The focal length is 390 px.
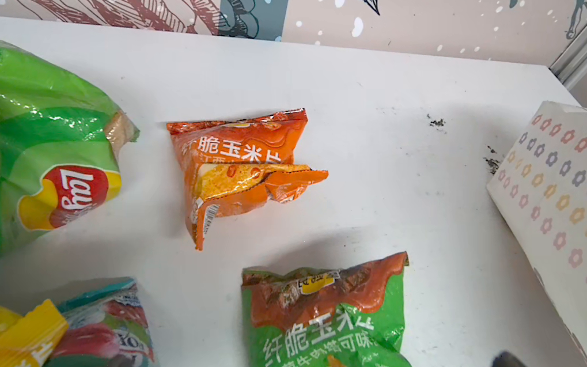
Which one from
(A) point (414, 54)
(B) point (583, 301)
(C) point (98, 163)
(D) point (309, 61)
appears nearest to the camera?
(C) point (98, 163)

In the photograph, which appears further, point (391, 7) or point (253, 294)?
point (391, 7)

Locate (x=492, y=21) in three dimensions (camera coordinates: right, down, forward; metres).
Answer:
(0.328, -0.250, 0.607)

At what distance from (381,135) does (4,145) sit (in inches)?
14.28

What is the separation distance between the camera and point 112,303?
0.26 m

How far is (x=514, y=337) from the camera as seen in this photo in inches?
14.06

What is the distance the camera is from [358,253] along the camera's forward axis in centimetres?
36.5

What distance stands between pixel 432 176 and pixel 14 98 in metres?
0.39

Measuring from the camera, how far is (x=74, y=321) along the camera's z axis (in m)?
0.23

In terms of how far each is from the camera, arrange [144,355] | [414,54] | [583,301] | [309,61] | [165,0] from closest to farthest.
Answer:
[144,355]
[583,301]
[165,0]
[309,61]
[414,54]

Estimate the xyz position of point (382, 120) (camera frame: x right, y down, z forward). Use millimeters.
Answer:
(112, -75, 481)

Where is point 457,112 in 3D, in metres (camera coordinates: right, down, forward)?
(0.232, -0.095, 0.534)

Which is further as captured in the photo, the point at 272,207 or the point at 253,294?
the point at 272,207

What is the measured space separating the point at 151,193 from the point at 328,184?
16.9 cm

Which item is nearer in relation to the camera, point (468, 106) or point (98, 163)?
point (98, 163)

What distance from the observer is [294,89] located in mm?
471

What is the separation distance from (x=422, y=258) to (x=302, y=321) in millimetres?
168

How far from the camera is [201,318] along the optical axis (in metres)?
0.30

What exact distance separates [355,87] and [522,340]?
31.9 centimetres

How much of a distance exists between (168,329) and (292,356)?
0.308 feet

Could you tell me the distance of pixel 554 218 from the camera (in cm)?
33.5

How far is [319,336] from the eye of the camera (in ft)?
0.83

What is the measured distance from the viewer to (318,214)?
0.38 metres
